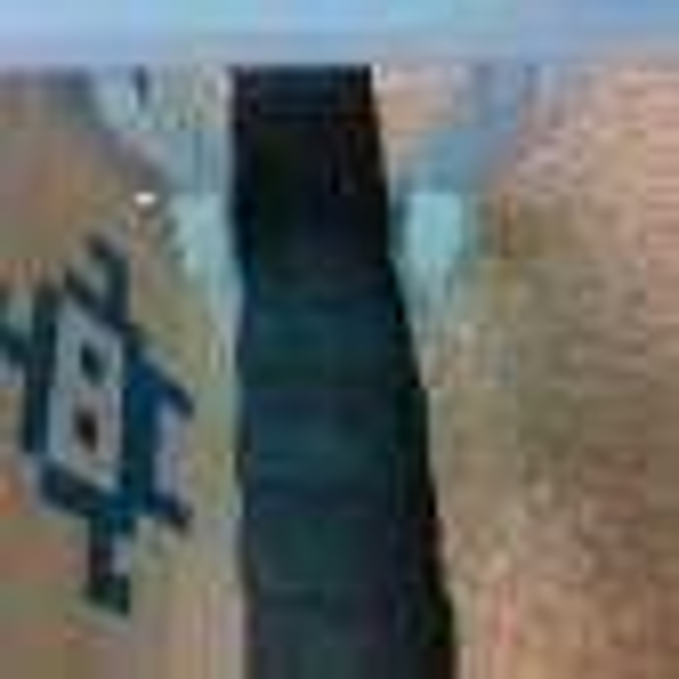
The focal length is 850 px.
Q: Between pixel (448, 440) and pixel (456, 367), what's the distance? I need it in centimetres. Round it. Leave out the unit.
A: 3
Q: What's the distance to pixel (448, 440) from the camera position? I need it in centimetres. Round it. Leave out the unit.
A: 29
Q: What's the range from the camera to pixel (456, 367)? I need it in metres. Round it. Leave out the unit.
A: 0.30
